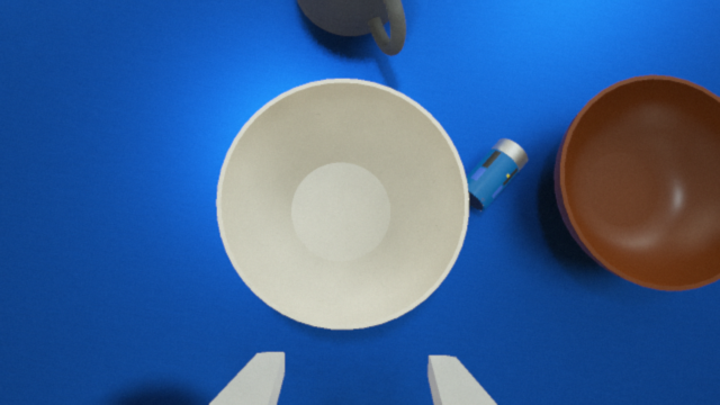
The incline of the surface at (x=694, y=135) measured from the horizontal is 54 deg.
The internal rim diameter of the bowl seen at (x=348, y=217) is 142 millimetres.
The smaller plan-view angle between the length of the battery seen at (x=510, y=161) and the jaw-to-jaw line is 48 deg.
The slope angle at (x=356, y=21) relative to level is 87 deg.
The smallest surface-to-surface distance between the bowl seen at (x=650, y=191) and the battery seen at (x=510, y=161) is 19 millimetres.
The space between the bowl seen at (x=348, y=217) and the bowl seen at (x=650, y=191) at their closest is 74 millimetres.
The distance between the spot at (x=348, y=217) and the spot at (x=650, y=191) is 236 millimetres.
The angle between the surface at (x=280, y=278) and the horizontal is 64 deg.
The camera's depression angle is 82 deg.
